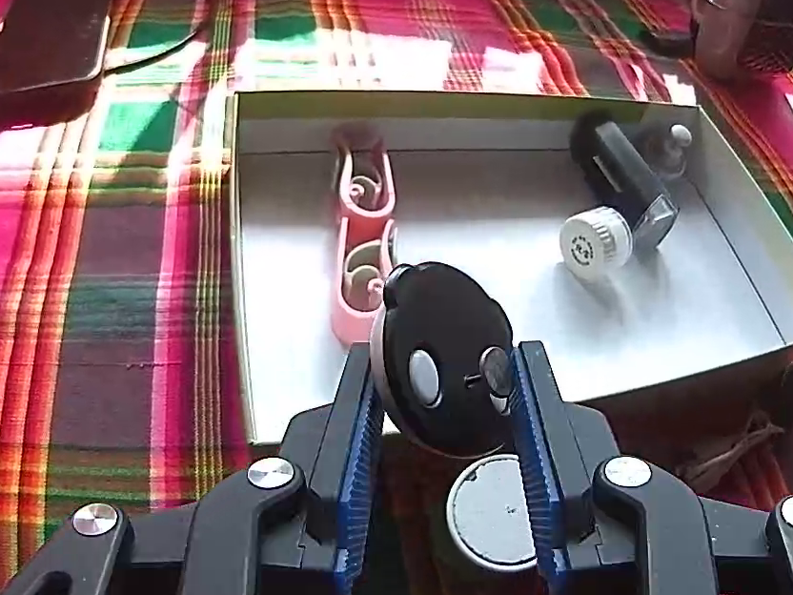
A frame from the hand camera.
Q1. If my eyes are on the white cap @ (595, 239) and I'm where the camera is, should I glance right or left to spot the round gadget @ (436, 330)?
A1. left

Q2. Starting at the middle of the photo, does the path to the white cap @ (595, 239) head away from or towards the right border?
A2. towards

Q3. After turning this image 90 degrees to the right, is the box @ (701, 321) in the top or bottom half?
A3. bottom

